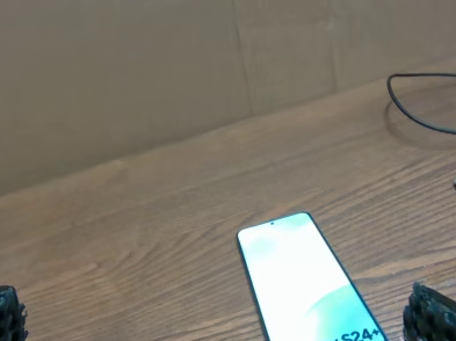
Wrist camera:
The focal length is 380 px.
- Wrist image vertical direction from the gripper axis for the phone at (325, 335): Down
- the phone side relative to gripper (left/right): Right
- the phone depth from viewpoint: 26cm
